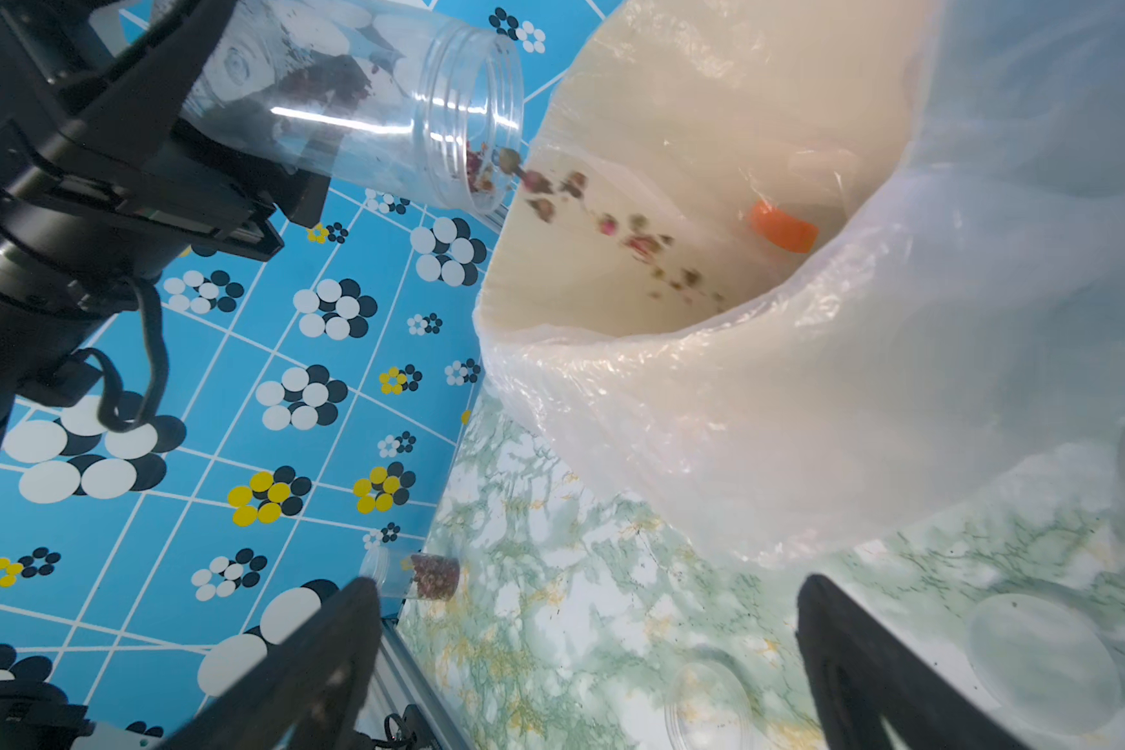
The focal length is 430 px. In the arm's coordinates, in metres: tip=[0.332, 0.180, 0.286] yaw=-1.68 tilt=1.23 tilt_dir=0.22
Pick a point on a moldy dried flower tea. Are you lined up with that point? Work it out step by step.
Moldy dried flower tea: at (604, 224)
Spot straight below the gripper: (895, 662)
Offset right in the image ≈ -0.037 m
Offset up in the image ≈ 0.212 m
Image right, in the arm's axes = (cos(yaw), sin(yaw)) = (cos(-1.68), sin(-1.68)) = (-0.109, -0.994)
Image up, in the arm's axes = (-sin(yaw), cos(yaw)) = (0.994, -0.109)
Move = offset right × image right + offset up × image up = -0.037 × (-0.109, -0.994) + 0.212 × (0.994, -0.109) = (0.215, 0.014) m
Target = tip + move = (0.332, 0.180) + (0.215, 0.014) = (0.547, 0.194) m
Distance to move = √(0.215² + 0.014²) = 0.215 m
Lined up (within 0.02 m)? 0.215 ≥ 0.02, so no
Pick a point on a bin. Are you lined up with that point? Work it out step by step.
Bin: at (704, 392)
Spot straight below the gripper: (895, 662)
Offset right in the image ≈ 0.028 m (measured parallel to the ground, though from here the point appears left of the landing spot)
Offset up in the image ≈ 0.048 m
Image right, in the arm's axes = (cos(yaw), sin(yaw)) = (cos(-1.68), sin(-1.68)) = (-0.109, -0.994)
Image up, in the arm's axes = (-sin(yaw), cos(yaw)) = (0.994, -0.109)
Move = offset right × image right + offset up × image up = 0.028 × (-0.109, -0.994) + 0.048 × (0.994, -0.109) = (0.045, -0.033) m
Target = tip + move = (0.332, 0.180) + (0.045, -0.033) = (0.377, 0.147) m
Distance to move = √(0.045² + (-0.033)²) = 0.056 m
Lined up (within 0.02 m)? 0.056 ≥ 0.02, so no
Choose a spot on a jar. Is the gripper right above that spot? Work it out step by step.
Jar: at (350, 103)
Spot straight below the gripper: (895, 662)
Offset right in the image ≈ -0.049 m
Offset up in the image ≈ 0.158 m
Image right, in the arm's axes = (cos(yaw), sin(yaw)) = (cos(-1.68), sin(-1.68)) = (-0.109, -0.994)
Image up, in the arm's axes = (-sin(yaw), cos(yaw)) = (0.994, -0.109)
Move = offset right × image right + offset up × image up = -0.049 × (-0.109, -0.994) + 0.158 × (0.994, -0.109) = (0.162, 0.031) m
Target = tip + move = (0.332, 0.180) + (0.162, 0.031) = (0.494, 0.211) m
Distance to move = √(0.162² + 0.031²) = 0.165 m
Lined up (within 0.02 m)? 0.165 ≥ 0.02, so no
